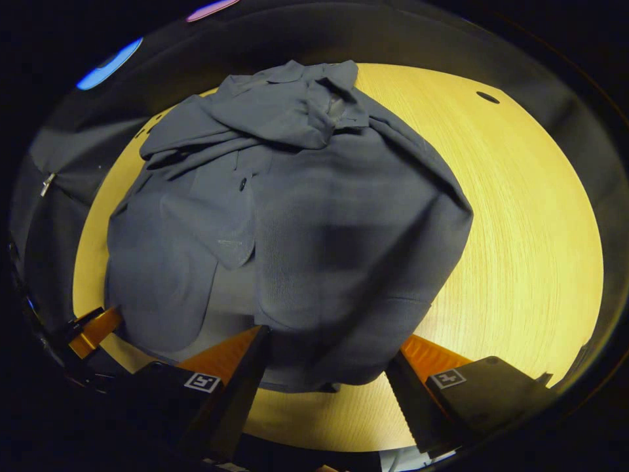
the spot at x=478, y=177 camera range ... 160 millimeters
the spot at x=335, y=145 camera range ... 193 millimeters
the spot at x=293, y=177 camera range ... 187 millimeters
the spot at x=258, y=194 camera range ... 187 millimeters
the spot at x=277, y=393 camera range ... 123 millimeters
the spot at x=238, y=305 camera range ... 155 millimeters
